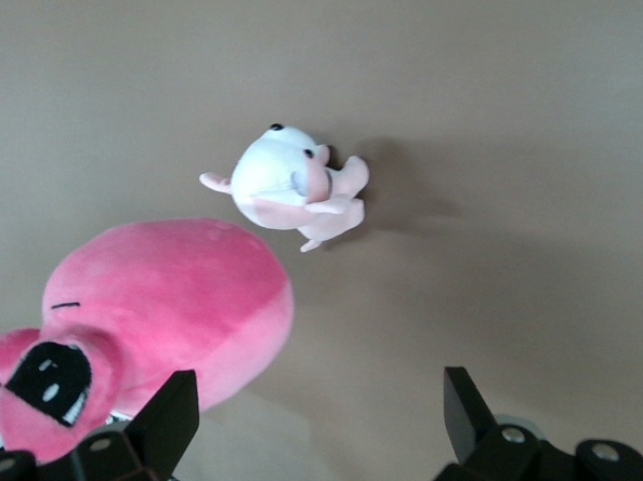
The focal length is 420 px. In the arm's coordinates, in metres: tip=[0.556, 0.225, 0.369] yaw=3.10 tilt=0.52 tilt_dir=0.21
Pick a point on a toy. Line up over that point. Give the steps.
Toy: at (162, 298)
Spot straight below the gripper: (493, 205)
Gap right in the picture: about -0.124 m
Gap up in the picture: about -0.002 m
Picture right, in the arm's axes = (cos(yaw), sin(yaw)) = (cos(3.10), sin(3.10)) = (-0.999, 0.042)
Picture up, in the arm's axes = (-sin(yaw), cos(yaw)) = (-0.042, -0.999)
Move = gap right * picture right + gap up * picture up = -0.124 * (-0.999, 0.042) + (-0.002) * (-0.042, -0.999) = (0.124, -0.003) m
Target = tip + move = (0.556, 0.225) + (0.124, -0.003) = (0.680, 0.222) m
Distance to move = sqrt(0.124^2 + (-0.003)^2) = 0.124 m
Lined up already (within 0.02 m)? 0.124 >= 0.02, so no
